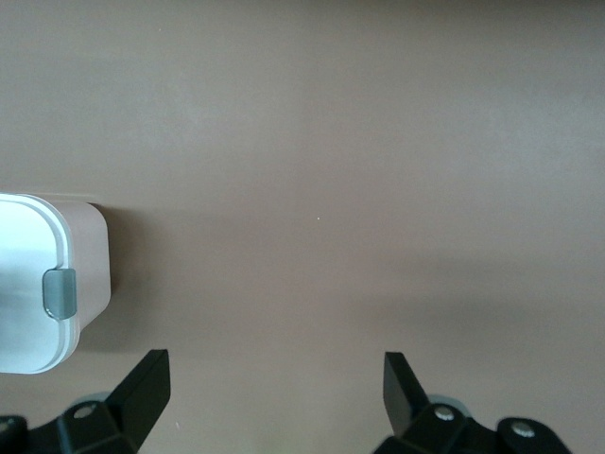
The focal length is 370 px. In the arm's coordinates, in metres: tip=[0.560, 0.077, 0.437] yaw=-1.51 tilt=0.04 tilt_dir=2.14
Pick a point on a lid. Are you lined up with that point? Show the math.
Lid: pixel (39, 317)
Where the gripper would land: (304, 228)
Offset right in the picture ≈ -0.338 m
Offset up in the picture ≈ -0.089 m
Picture right, in the arm's axes = (cos(yaw), sin(yaw)) = (cos(-1.51), sin(-1.51)) = (0.061, -0.998)
Picture up, in the arm's axes = (-sin(yaw), cos(yaw)) = (0.998, 0.061)
Move = offset right * picture right + offset up * picture up = -0.338 * (0.061, -0.998) + (-0.089) * (0.998, 0.061) = (-0.109, 0.332) m
Target = tip + move = (0.560, 0.077) + (-0.109, 0.332) = (0.451, 0.409) m
Length of the move = sqrt((-0.109)^2 + 0.332^2) = 0.349 m
Lined up (within 0.02 m)? 0.349 >= 0.02, so no
